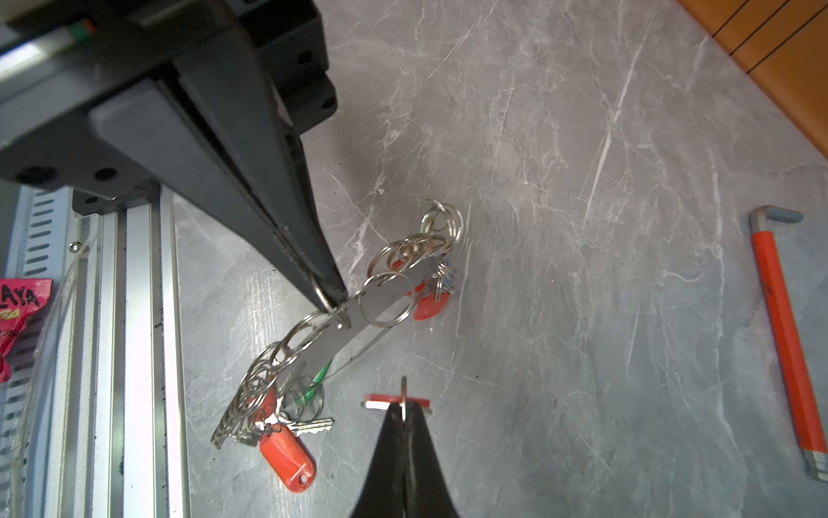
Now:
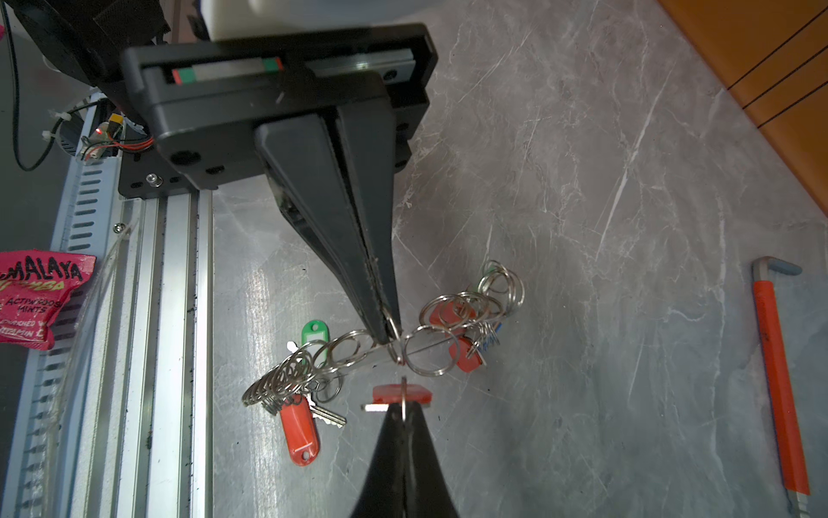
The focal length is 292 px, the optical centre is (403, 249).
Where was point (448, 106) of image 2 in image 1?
[417, 84]
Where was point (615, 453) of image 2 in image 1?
[616, 428]
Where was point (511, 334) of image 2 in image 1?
[497, 315]
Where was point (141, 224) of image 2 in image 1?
[99, 241]
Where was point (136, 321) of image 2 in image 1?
[100, 343]
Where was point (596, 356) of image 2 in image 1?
[590, 329]
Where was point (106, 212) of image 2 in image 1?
[62, 232]
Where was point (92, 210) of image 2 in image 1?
[47, 231]
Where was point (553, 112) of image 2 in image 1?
[528, 78]
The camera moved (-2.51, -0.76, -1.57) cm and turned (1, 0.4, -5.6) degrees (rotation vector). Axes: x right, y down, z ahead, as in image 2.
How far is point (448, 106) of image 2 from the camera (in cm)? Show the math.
Match in image 1: (417, 84)
Lens distortion: small, but non-square pixels can throw off triangulation
Estimated depth ≈ 36.9 cm
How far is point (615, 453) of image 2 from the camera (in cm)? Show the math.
Match in image 1: (616, 428)
Lens distortion: small, but non-square pixels can throw off triangulation
Estimated depth ≈ 24.5 cm
